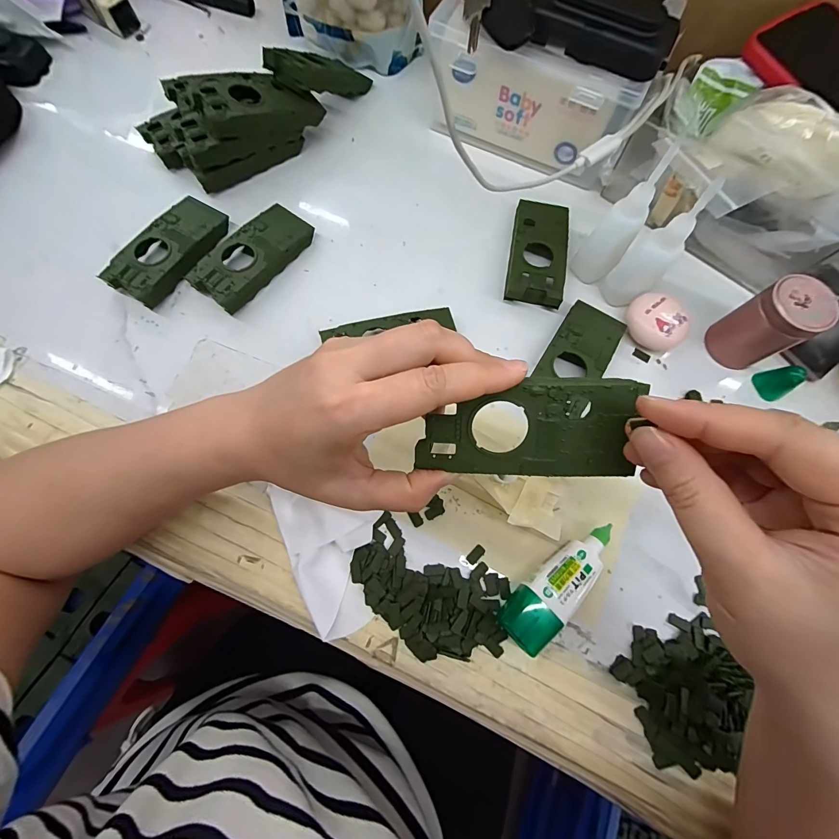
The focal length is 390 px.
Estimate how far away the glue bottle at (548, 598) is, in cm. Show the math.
Endpoints: (612, 525), (510, 638)
True span ≈ 10.1 cm
Span in pixels = sqrt((612 - 510)^2 + (638 - 525)^2) = 152 px
Distance = focal length * true span / span in pixels = 390 * 10.1 / 152 = 25.9 cm
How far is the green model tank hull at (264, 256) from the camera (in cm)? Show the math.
Endpoints: (207, 296), (296, 215)
True span ≈ 10.1 cm
Span in pixels = sqrt((296 - 207)^2 + (296 - 215)^2) = 120 px
Distance = focal length * true span / span in pixels = 390 * 10.1 / 120 = 32.8 cm
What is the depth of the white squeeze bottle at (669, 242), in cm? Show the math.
Endpoints: (717, 178), (615, 306)
True span ≈ 12.0 cm
Span in pixels = sqrt((717 - 615)^2 + (306 - 178)^2) = 164 px
Distance = focal length * true span / span in pixels = 390 * 12.0 / 164 = 28.5 cm
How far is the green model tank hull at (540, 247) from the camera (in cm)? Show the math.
Endpoints: (546, 203), (531, 304)
True span ≈ 8.9 cm
Span in pixels = sqrt((546 - 531)^2 + (304 - 203)^2) = 102 px
Distance = focal length * true span / span in pixels = 390 * 8.9 / 102 = 34.0 cm
